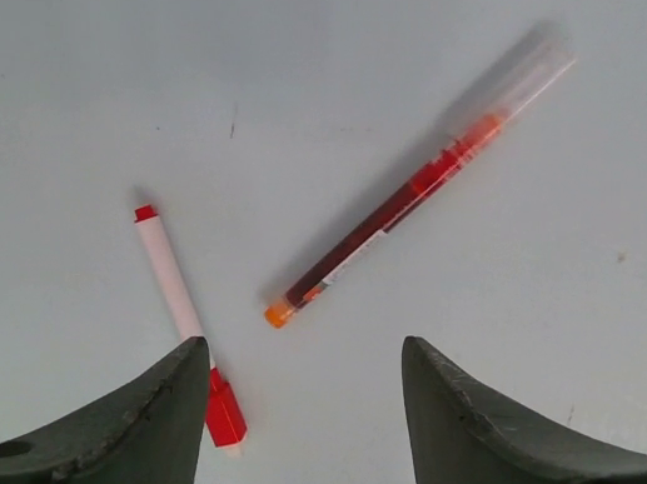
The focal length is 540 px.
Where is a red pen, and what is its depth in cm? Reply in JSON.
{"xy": [547, 59], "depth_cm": 18.0}
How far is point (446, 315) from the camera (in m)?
0.212
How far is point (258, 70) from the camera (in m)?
0.195
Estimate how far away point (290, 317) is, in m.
0.216
